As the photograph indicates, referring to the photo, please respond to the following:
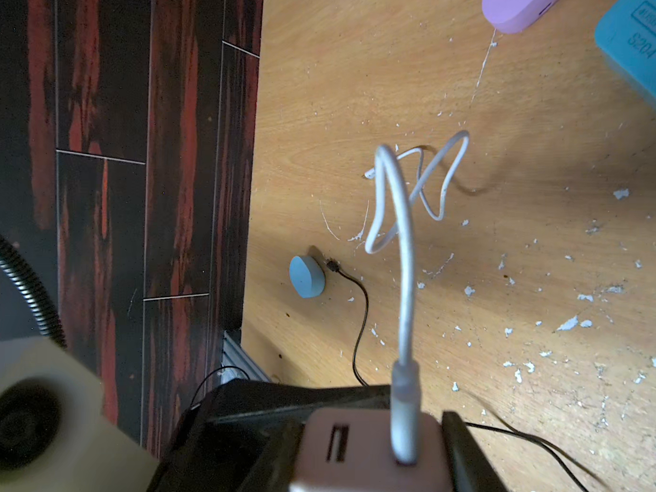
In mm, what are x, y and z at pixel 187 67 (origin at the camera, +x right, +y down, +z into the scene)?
(-245, -295, 599)

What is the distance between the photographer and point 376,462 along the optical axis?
0.07m

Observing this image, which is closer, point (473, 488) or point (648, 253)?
point (473, 488)

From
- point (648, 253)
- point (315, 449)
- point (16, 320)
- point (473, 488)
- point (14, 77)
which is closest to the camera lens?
point (473, 488)

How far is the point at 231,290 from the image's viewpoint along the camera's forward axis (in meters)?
0.71

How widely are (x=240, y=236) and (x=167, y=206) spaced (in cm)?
14.8

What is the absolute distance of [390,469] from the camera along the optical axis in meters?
0.07

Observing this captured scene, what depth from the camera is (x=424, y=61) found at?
293mm

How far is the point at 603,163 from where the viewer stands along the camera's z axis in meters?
0.18

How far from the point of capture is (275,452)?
8.1cm

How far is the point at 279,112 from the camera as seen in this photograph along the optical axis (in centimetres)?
52.8

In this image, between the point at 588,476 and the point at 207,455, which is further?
the point at 588,476

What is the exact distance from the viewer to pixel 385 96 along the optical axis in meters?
0.33

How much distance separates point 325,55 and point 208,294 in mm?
479

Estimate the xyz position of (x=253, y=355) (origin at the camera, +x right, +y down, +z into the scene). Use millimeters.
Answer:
(-133, 187, 599)

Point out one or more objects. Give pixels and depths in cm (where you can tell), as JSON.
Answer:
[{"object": "white cable", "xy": [404, 274]}, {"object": "pinkish USB charger block", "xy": [368, 471], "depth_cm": 7.2}]

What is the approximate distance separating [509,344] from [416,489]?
19.7 cm

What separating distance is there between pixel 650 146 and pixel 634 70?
4.3 centimetres
